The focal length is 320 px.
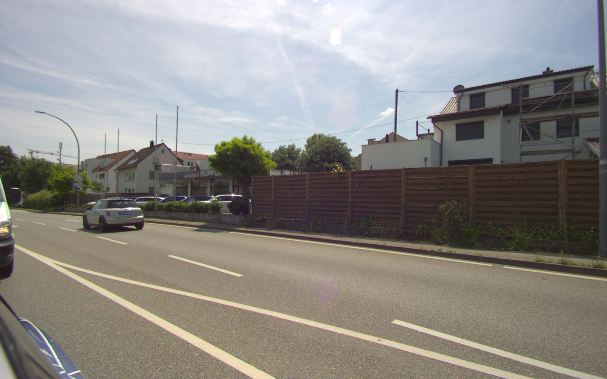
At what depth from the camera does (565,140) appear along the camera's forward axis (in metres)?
18.6

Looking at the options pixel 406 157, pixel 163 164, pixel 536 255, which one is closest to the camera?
pixel 536 255

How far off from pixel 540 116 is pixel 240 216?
2029 centimetres

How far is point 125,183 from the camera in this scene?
60.2 metres

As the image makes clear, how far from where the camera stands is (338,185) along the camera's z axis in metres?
11.2

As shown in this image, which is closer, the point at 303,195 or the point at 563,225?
the point at 563,225

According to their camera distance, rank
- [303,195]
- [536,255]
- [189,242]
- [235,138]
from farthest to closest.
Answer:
[235,138] > [303,195] > [189,242] > [536,255]

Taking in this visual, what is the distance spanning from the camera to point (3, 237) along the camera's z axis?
554 cm

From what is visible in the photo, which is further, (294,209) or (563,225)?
(294,209)

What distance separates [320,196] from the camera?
458 inches

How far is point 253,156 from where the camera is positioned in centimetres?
1528

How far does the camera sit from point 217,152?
15040mm

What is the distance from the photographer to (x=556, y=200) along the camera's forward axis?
7.30 metres

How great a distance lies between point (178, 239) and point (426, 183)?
832 cm

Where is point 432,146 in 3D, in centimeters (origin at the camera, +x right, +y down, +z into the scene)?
(891, -269, 2092)

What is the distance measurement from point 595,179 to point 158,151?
6256cm

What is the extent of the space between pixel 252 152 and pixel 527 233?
11177 mm

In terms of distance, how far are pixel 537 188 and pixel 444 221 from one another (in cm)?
226

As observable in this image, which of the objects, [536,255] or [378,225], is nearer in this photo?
[536,255]

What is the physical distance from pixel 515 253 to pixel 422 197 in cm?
283

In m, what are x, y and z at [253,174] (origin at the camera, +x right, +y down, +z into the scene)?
(-2.25, -0.66, 15.53)

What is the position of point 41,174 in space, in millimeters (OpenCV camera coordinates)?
(-49706, -2626, 60923)

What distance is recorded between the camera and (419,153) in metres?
20.8
